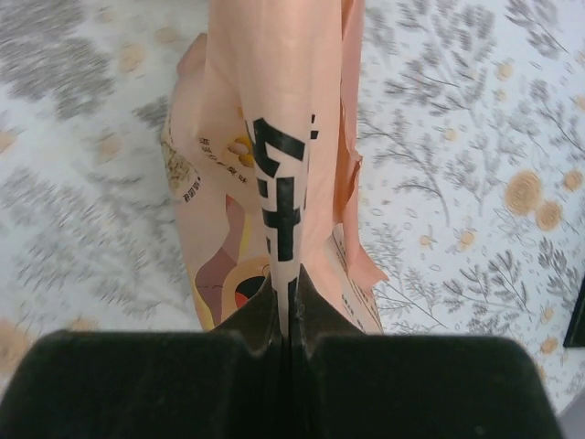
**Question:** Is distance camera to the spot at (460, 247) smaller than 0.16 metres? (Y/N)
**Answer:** N

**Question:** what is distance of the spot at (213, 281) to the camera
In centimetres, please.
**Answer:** roughly 18.1 centimetres

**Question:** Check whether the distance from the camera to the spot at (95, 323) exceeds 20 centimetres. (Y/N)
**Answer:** Y

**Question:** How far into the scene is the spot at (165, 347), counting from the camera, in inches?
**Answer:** roughly 1.3 inches

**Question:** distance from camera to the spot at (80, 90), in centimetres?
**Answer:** roughly 22.4 centimetres

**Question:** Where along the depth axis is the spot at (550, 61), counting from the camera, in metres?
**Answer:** roughly 0.296 metres

